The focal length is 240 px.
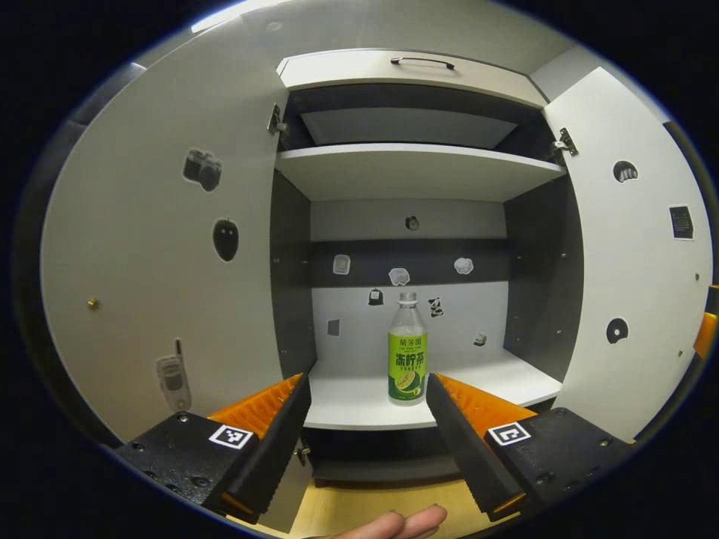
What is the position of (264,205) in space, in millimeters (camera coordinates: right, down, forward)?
(-114, -88, 263)

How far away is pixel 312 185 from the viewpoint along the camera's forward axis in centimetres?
42.4

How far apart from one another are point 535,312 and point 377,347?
36.5 cm

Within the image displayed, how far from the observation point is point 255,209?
24.4 cm

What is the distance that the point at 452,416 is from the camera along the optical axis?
95 mm

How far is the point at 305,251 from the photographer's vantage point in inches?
19.33

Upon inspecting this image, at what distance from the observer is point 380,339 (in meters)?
0.53

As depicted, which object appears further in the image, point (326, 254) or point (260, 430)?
point (326, 254)

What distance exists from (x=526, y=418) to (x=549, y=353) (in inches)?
15.62

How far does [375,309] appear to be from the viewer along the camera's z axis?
0.53 metres

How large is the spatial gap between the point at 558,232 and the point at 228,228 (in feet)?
1.62

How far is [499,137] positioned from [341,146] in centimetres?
43.2

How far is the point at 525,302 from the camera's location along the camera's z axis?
1.430 ft

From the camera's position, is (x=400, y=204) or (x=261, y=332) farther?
(x=400, y=204)

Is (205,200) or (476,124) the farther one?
(476,124)

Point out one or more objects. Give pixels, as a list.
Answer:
- handle [421,61]
- clear bottle [408,352]

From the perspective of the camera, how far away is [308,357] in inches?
18.54

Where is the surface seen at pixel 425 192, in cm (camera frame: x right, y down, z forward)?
(14.1, -18.9, 48.1)
